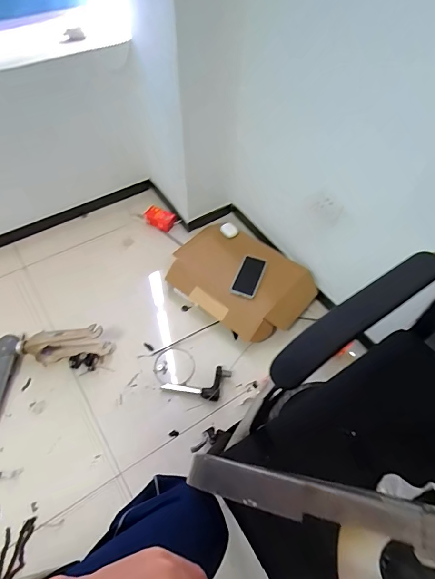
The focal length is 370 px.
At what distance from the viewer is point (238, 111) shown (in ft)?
4.107

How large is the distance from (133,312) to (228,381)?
583mm

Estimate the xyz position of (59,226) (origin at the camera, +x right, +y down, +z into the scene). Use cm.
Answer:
(-59.6, -24.0, 139.8)

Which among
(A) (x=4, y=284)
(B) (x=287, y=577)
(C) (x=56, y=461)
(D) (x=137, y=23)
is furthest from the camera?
(A) (x=4, y=284)

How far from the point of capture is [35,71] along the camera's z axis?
1.052 m

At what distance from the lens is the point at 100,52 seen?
1.072m

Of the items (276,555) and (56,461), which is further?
(56,461)

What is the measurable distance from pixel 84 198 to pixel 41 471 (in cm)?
90.9

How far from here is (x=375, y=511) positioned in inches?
10.50

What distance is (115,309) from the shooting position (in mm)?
1456

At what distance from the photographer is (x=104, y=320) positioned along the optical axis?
1.441 m

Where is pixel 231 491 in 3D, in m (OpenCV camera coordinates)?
(0.012, 0.173, 0.317)

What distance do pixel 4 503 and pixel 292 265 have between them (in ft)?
3.200

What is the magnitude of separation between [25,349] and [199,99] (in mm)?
920

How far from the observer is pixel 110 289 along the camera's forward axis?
1.426 m

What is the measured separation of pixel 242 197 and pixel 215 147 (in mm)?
237

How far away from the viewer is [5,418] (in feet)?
3.255

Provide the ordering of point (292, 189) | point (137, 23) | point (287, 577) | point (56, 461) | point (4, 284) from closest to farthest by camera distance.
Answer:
1. point (287, 577)
2. point (56, 461)
3. point (137, 23)
4. point (4, 284)
5. point (292, 189)

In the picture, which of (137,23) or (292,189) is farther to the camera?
(292,189)

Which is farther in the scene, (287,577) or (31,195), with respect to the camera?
(31,195)

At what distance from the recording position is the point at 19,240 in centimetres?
132.9

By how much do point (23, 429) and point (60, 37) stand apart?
1.052m

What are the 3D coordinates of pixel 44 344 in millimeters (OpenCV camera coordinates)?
(-484, 155, 1038)
